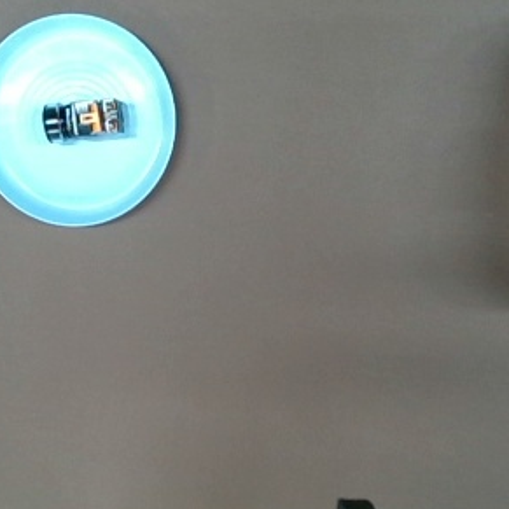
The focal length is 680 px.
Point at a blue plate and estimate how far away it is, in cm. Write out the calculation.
Pixel: (65, 58)
Edge pixels: (72, 14), (72, 226)
Span in the image = 226 - 14 = 212 px
True span ≈ 18.5 cm
Depth = focal length × true span / span in the image = 680 × 18.5 / 212 = 59.3 cm
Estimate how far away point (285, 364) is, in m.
0.650
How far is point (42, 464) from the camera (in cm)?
68.7
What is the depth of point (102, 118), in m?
0.590
